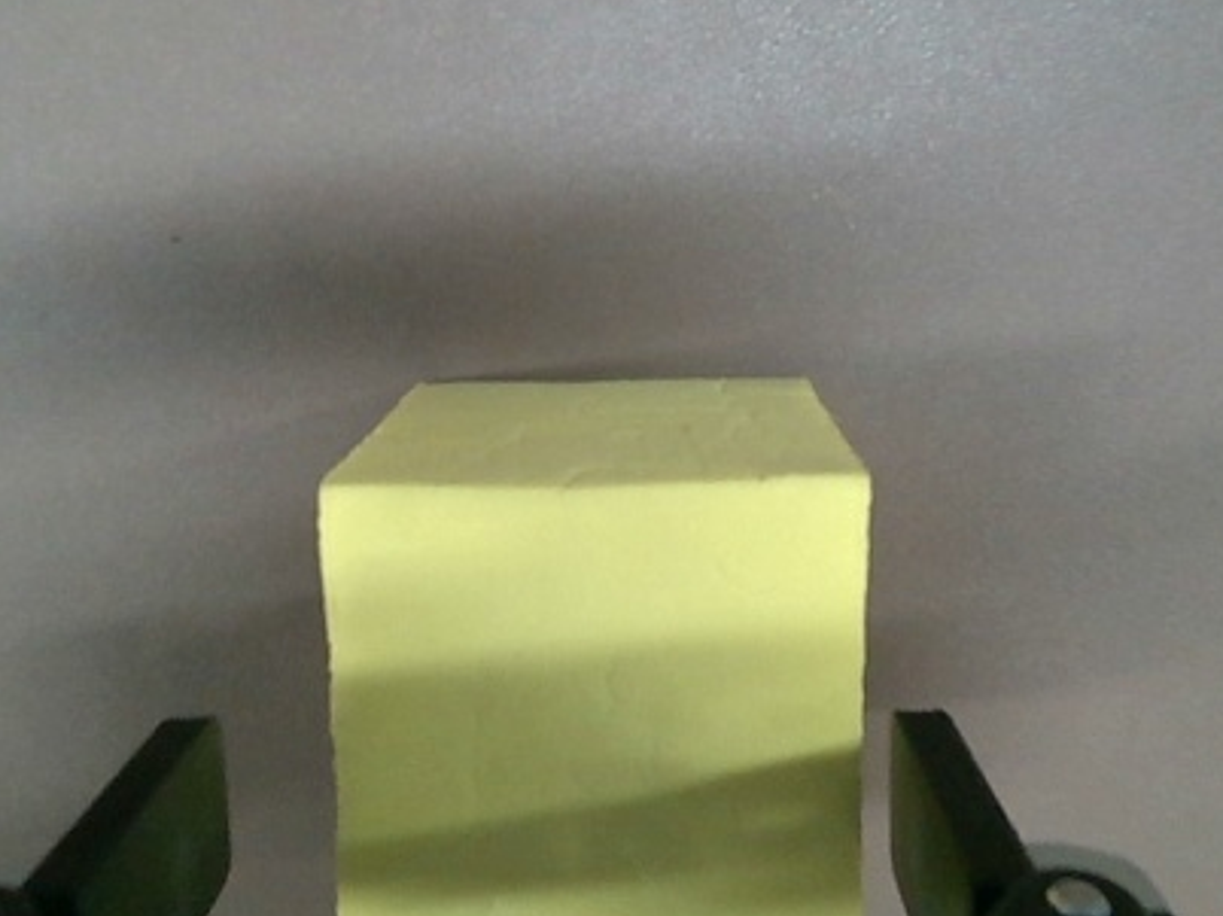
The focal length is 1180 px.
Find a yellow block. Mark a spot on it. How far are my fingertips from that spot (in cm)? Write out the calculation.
Where the fingertips would meet: pixel (559, 731), depth ≈ 16.4 cm
Yellow block: pixel (600, 585), depth ≈ 13.4 cm
Ahead = object depth − fingertip depth = 13.4 − 16.4 = -3.0 cm
Right of the fingertips ≈ 0.7 cm
Down from the fingertips ≈ -2.7 cm
Total distance = √(ahead² + right² + down²) = √((-3.0)² + 0.7² + (-2.7)²) = 4.1 cm
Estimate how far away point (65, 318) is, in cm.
18.7
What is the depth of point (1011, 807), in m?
0.199
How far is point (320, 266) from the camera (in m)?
0.186
